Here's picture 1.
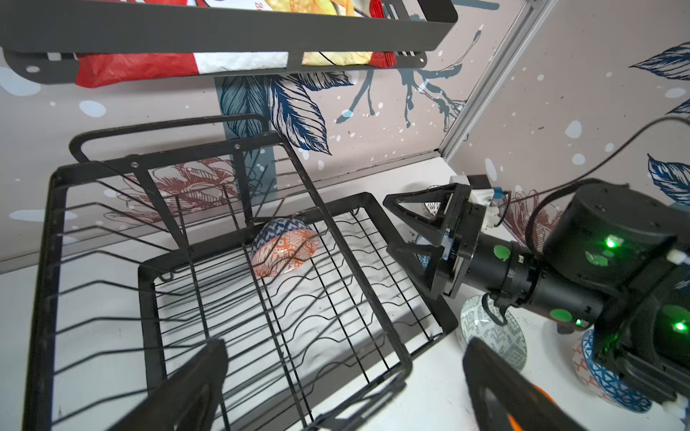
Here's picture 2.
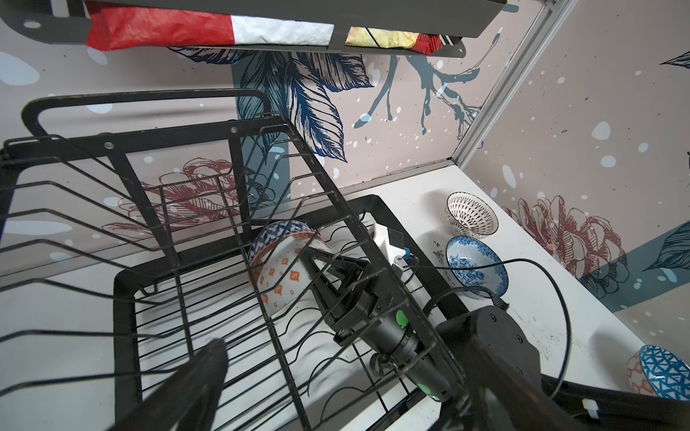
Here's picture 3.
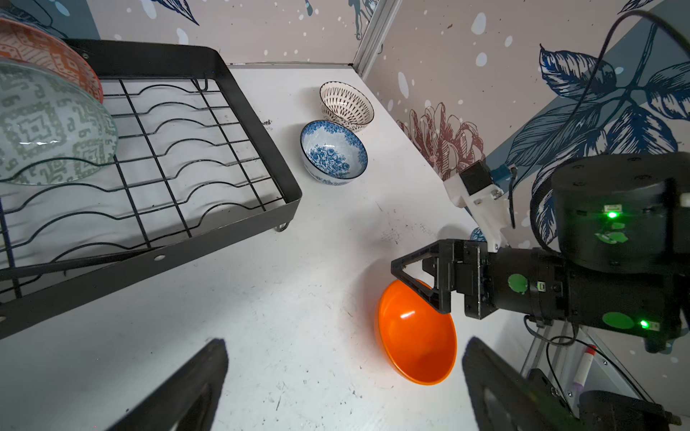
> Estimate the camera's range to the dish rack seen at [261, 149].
Approximately 361 millimeters
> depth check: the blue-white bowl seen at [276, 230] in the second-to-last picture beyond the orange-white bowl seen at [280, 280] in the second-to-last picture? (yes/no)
Yes
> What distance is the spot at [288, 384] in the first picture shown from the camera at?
Approximately 356 millimeters
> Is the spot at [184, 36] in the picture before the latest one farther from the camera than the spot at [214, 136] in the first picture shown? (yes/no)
No
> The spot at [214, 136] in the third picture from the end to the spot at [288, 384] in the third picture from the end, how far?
Approximately 393 millimeters
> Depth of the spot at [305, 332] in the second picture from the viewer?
Approximately 356 millimeters
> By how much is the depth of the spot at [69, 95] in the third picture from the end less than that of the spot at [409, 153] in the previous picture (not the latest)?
370 millimeters
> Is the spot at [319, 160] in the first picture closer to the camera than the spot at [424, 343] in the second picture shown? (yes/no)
No
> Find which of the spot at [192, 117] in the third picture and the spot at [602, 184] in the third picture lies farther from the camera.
The spot at [192, 117] in the third picture
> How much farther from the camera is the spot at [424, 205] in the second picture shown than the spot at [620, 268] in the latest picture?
437 millimeters
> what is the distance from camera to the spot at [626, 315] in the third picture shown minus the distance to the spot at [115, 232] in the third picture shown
Approximately -96 millimeters
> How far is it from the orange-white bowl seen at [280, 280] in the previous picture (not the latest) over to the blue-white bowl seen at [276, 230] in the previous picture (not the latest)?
Approximately 73 millimeters
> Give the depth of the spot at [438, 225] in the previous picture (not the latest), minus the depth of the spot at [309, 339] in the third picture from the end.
170 millimeters
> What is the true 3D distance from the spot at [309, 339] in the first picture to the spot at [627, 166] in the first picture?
Approximately 675 millimeters
